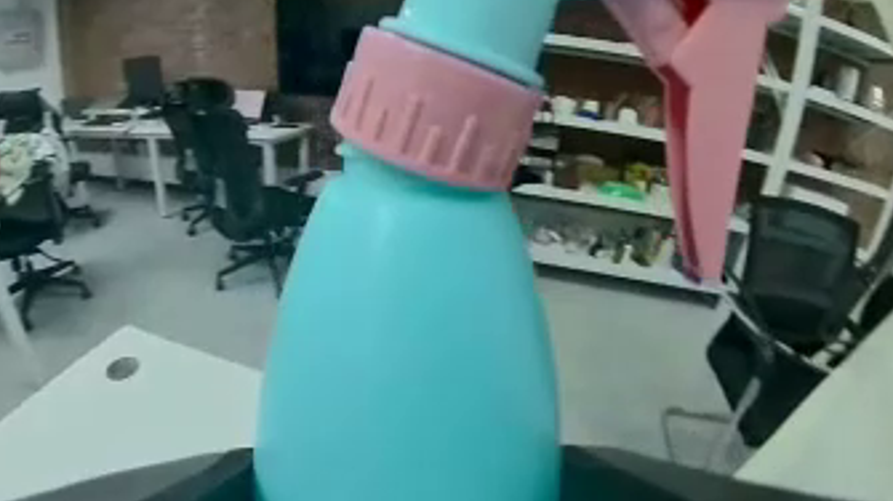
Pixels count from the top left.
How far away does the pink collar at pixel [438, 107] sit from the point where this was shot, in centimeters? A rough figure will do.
6
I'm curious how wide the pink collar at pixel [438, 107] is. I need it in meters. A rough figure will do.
0.02
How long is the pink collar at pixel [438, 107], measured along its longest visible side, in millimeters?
31
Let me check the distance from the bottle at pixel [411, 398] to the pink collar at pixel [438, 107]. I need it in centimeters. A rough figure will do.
4
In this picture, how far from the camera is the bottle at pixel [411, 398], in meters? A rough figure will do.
0.06
